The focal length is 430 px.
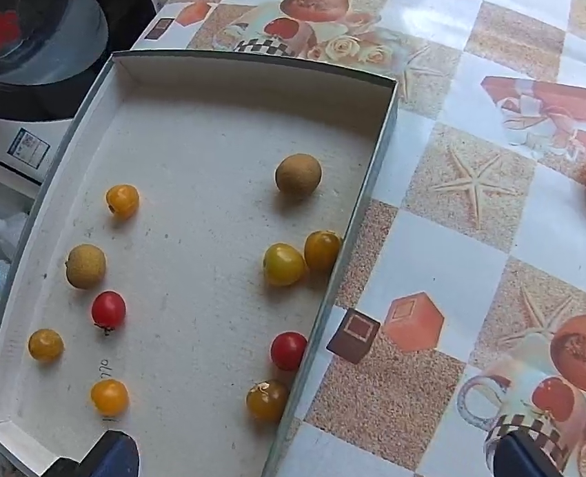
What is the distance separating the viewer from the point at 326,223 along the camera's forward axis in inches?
9.21

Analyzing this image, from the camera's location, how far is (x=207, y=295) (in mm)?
236

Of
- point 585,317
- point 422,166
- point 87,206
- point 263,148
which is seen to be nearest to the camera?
point 585,317

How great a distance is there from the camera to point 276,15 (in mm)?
294

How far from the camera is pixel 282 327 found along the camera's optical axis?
22.1cm

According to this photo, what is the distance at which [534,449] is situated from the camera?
79 mm

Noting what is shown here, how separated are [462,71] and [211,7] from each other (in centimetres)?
20.6

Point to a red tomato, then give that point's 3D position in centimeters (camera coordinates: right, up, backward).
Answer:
[287, 348], at (-0.3, -5.4, -20.5)

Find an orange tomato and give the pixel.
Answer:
(109, 397)

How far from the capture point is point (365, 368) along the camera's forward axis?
0.686 ft

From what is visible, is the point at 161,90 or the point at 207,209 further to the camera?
the point at 161,90

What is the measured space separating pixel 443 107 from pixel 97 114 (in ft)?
0.77

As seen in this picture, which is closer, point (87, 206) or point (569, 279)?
point (569, 279)

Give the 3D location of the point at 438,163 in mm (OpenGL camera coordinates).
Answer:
(82, 45, -232)

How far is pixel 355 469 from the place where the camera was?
0.637ft

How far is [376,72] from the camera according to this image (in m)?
0.26

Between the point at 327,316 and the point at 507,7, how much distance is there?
263mm

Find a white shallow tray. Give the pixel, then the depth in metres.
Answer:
(360, 202), 0.200 metres

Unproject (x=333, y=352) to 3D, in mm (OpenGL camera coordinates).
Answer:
(21, -59, -215)

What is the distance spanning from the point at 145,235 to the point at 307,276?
108 mm
